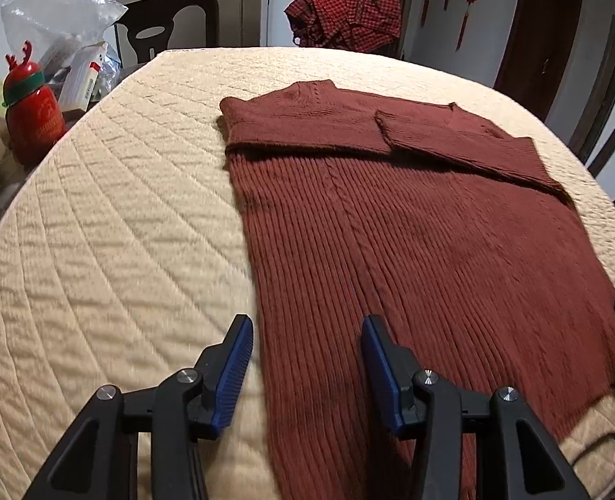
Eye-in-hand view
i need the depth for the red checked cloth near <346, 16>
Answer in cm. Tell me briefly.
The camera is separated from the red checked cloth near <346, 16> by 81.0 centimetres.

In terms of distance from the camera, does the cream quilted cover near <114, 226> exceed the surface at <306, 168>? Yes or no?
No

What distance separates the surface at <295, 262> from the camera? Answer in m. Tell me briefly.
The range from the camera to the surface at <295, 262> is 0.142 metres.

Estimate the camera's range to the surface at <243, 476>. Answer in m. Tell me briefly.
The range from the camera to the surface at <243, 476> is 0.082 metres.

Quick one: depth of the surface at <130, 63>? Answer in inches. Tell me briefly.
The surface at <130, 63> is at a depth of 32.5 inches.

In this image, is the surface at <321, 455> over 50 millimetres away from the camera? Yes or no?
Yes

